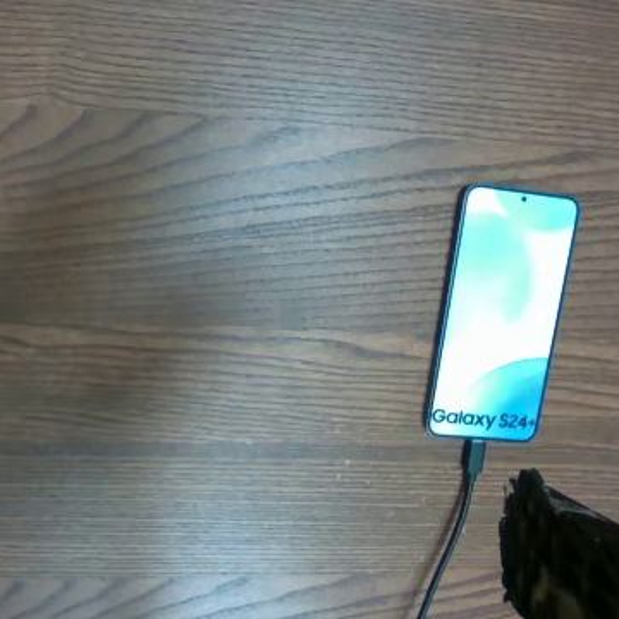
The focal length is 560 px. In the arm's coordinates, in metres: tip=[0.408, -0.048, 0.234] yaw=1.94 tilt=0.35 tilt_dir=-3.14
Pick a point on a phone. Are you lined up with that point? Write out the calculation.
Phone: pixel (514, 224)
Going straight down, the gripper lands at: (192, 315)
Gap right in the picture ≈ 0.193 m
Gap up in the picture ≈ 0.056 m
Picture right, in the arm's axes = (cos(yaw), sin(yaw)) = (cos(1.94), sin(1.94)) = (-0.361, 0.933)
Picture up, in the arm's axes = (-sin(yaw), cos(yaw)) = (-0.933, -0.361)
Move = gap right × picture right + gap up × picture up = 0.193 × (-0.361, 0.933) + 0.056 × (-0.933, -0.361) = (-0.122, 0.160) m
New position = tip + move = (0.408, -0.048) + (-0.122, 0.160) = (0.286, 0.112) m
Length of the move = √((-0.122)² + 0.160²) = 0.201 m
Lined up (within 0.02 m)? 0.201 ≥ 0.02, so no
